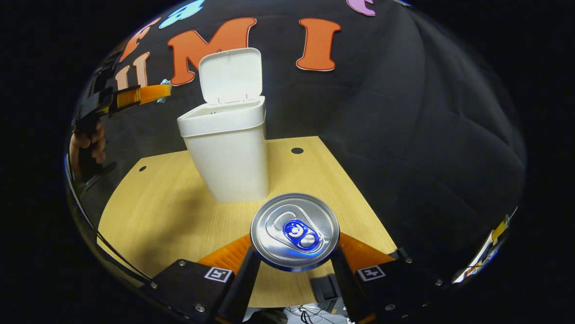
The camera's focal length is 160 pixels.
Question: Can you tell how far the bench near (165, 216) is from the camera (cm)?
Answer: 35.7 centimeters, roughly.

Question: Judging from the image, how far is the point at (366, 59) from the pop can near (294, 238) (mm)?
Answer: The distance is about 715 millimeters.

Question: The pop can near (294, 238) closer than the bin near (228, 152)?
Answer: yes

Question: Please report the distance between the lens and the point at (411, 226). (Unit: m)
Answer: About 0.496 meters from the camera.

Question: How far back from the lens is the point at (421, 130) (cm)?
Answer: Approximately 39.6 centimeters.

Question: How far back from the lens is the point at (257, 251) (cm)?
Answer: The camera is 9.2 centimeters from the point at (257, 251).

